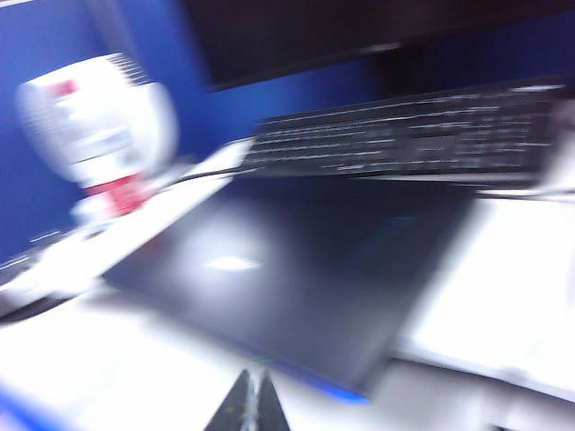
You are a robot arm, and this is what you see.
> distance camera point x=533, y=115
Looks like 16.9 inches.
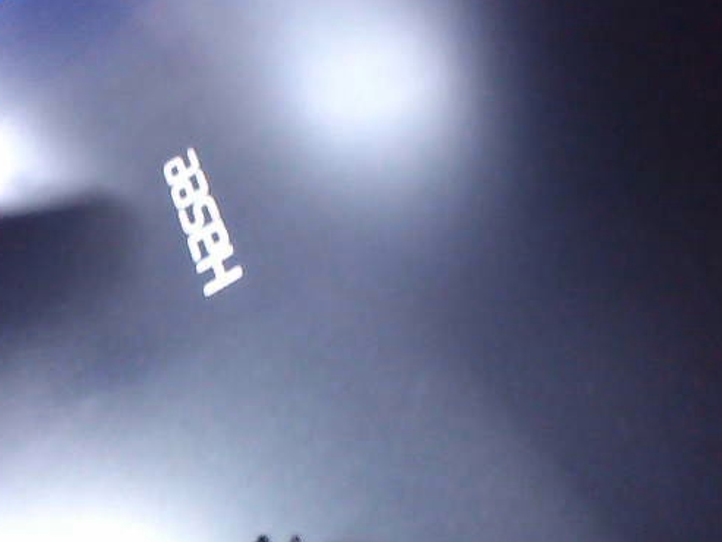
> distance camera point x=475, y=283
Looks like 4.0 inches.
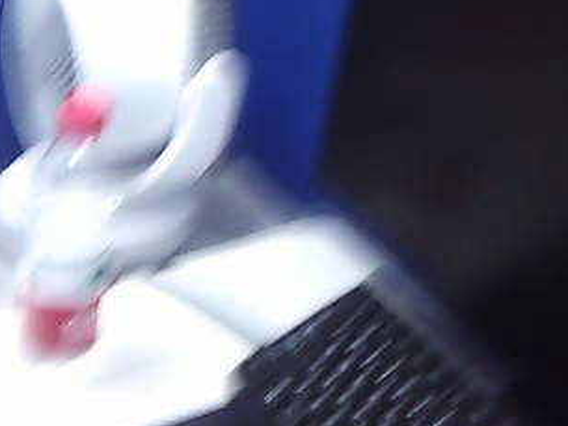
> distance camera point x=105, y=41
Looks like 28.8 inches.
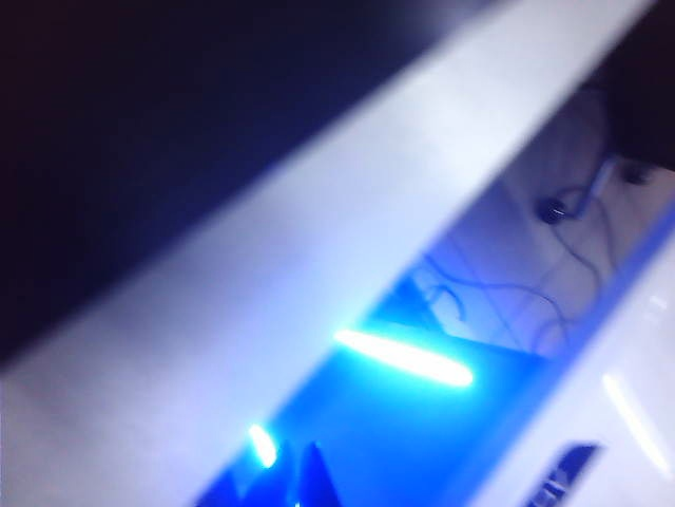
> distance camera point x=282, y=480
Looks like 3.4 inches.
